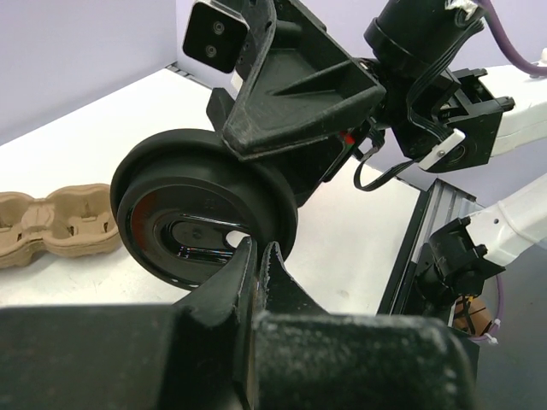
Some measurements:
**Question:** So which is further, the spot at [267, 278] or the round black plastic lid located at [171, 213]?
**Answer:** the round black plastic lid located at [171, 213]

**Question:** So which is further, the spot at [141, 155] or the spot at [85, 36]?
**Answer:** the spot at [85, 36]

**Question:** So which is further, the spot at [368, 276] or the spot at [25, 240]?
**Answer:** the spot at [368, 276]

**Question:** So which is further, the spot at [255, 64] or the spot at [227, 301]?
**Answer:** the spot at [255, 64]

